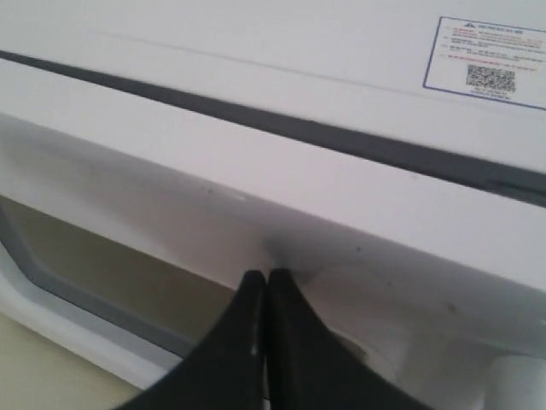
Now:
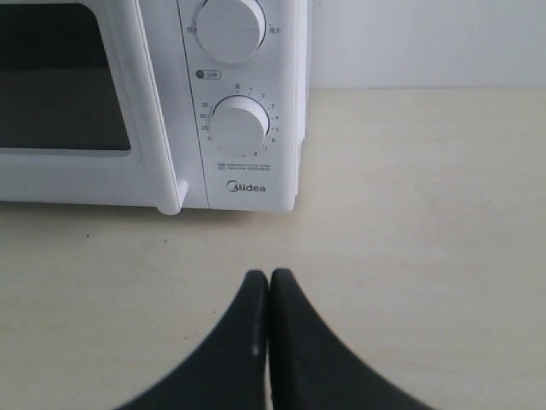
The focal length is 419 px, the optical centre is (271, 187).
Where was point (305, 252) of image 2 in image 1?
out of view
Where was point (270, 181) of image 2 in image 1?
out of view
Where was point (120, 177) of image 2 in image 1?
out of view
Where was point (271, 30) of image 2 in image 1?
out of view
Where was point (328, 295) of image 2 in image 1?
out of view
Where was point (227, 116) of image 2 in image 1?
out of view
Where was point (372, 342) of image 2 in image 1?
out of view
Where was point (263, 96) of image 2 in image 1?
out of view
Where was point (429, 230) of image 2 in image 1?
out of view
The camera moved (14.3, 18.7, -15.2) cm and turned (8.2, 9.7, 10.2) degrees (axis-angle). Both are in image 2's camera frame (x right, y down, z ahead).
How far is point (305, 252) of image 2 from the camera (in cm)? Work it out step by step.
Same point in image 1: out of view, so can't triangulate
Estimated depth ≈ 36.3 cm
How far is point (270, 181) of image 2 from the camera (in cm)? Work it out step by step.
Same point in image 1: out of view, so can't triangulate
Estimated depth ≈ 36.2 cm
